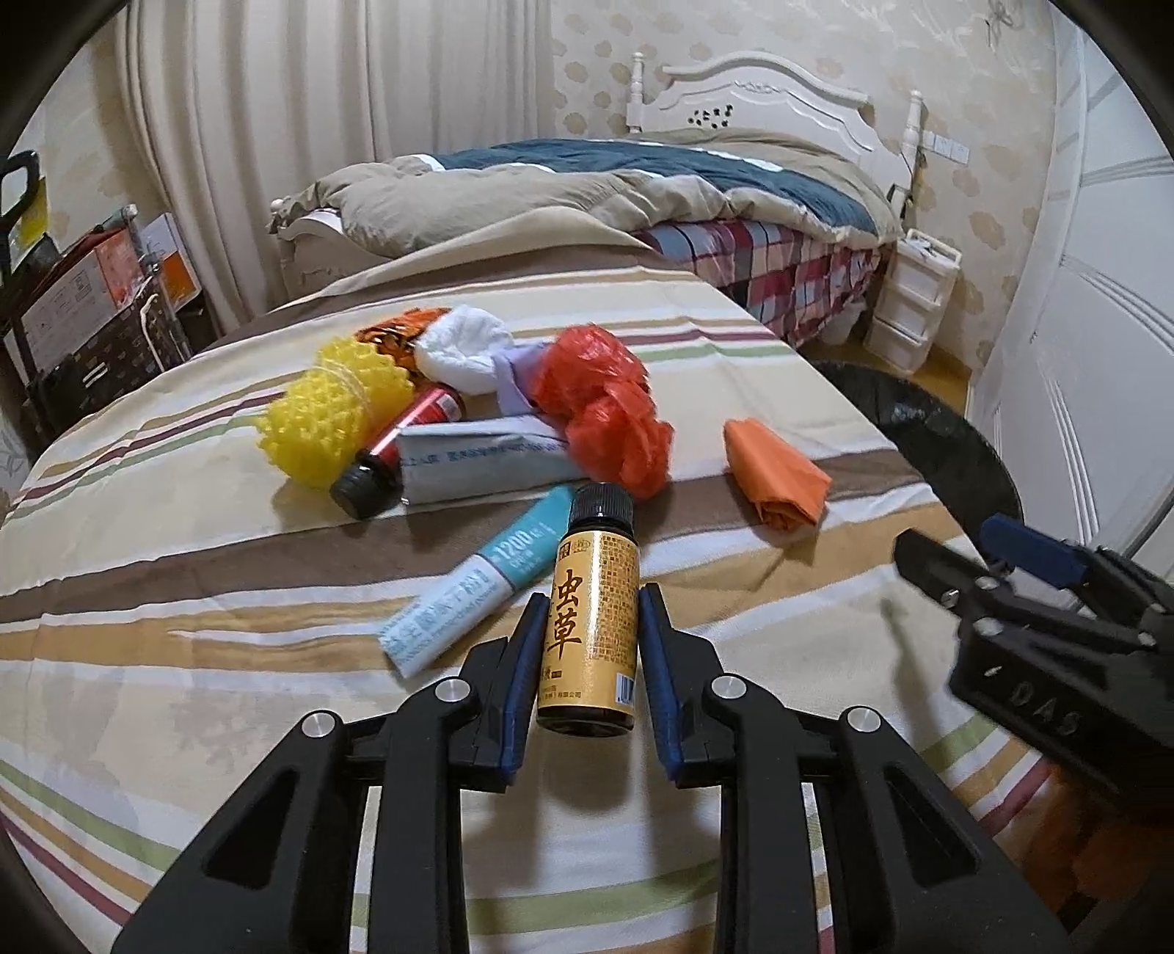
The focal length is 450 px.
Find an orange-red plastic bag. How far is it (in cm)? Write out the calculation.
Pixel: (593, 382)
Edges: (557, 338), (661, 488)
Size in pixels = √((661 - 557)² + (488 - 338)²) = 183 px
Actual size ≈ 6.8 cm
Depth = focal length · actual size / size in pixels = 450 · 6.8 / 183 = 16.7 cm
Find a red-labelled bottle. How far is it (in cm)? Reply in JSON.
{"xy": [365, 492], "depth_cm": 16.1}
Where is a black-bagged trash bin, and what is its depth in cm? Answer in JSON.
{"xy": [935, 439], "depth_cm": 37.7}
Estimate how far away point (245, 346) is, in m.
0.282
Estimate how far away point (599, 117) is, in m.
1.937
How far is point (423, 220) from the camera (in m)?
0.450
